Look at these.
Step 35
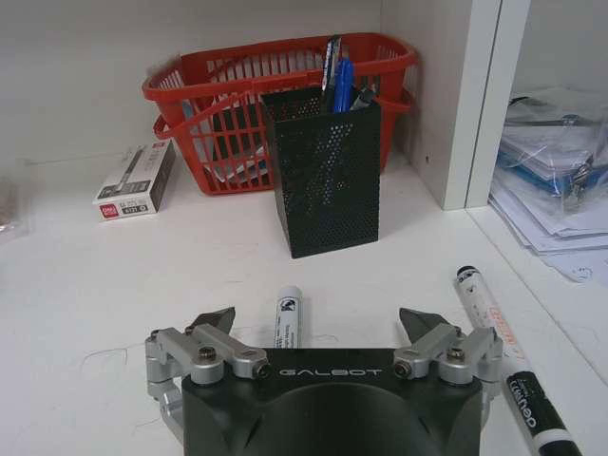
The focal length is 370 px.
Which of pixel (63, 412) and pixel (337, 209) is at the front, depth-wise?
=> Going with pixel (63, 412).
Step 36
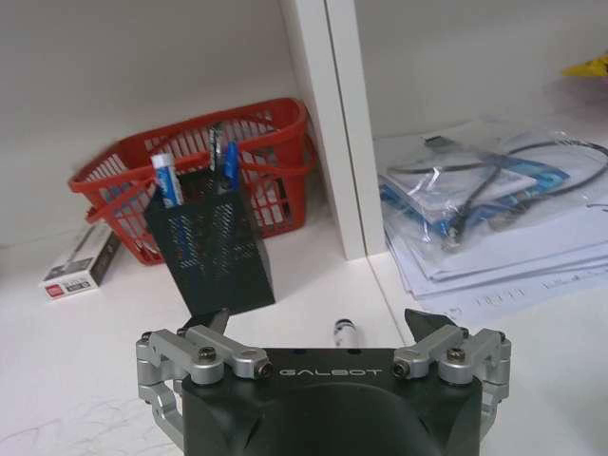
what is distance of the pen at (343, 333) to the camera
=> Estimated at 10.1 inches.
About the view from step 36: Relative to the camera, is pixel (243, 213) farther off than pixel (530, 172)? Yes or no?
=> no
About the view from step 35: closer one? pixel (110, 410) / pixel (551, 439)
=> Pixel (551, 439).
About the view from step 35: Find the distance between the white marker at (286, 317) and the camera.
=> Close to 9.0 inches.
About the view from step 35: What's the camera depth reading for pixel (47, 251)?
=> Estimated at 13.3 inches.
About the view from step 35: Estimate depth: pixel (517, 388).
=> Its depth is about 7.0 inches.
